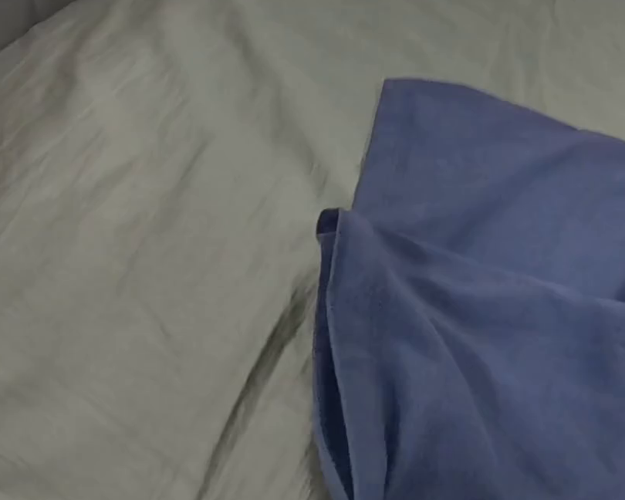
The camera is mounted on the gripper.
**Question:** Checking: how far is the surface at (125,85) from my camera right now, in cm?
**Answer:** 31.7 centimeters.

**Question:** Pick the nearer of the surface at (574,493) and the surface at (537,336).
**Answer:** The surface at (574,493).

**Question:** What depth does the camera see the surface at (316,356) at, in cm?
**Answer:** 17.4 centimeters.

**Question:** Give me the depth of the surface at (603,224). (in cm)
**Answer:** 22.8 centimeters.

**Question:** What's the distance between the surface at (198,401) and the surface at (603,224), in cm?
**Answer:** 24.3 centimeters.

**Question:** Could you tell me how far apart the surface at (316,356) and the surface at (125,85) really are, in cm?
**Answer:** 27.1 centimeters.

